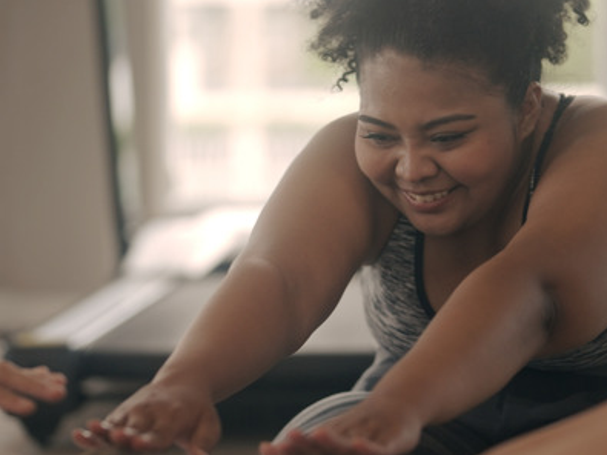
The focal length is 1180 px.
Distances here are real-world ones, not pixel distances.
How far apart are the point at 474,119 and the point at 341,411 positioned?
372 mm

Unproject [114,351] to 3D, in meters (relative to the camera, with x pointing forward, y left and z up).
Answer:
(3.11, 0.49, -0.32)

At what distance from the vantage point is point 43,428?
3.05 m

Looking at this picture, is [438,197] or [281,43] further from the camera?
[281,43]

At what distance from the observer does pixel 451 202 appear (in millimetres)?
1361

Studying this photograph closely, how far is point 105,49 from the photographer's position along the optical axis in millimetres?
4280

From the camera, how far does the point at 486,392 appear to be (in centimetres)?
120

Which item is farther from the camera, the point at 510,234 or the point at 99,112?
the point at 99,112

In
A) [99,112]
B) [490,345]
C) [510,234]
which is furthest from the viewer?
[99,112]

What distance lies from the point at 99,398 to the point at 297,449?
224cm

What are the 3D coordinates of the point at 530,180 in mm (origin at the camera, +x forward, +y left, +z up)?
(1410, -274, 57)

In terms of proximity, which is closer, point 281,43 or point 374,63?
point 374,63

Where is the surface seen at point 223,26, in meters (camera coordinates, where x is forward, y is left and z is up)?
(4.94, 0.33, 0.83)

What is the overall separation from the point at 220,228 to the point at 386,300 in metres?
2.84

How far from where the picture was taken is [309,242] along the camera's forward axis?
1429mm

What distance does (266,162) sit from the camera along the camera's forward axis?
5.21 meters

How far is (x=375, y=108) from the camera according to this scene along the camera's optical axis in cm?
135

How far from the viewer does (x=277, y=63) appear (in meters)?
5.03

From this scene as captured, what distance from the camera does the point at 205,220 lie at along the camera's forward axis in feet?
14.4

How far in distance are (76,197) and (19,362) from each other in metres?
1.49

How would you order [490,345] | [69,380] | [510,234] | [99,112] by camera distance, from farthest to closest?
1. [99,112]
2. [69,380]
3. [510,234]
4. [490,345]

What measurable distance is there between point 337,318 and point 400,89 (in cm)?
198

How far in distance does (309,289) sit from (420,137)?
233 millimetres
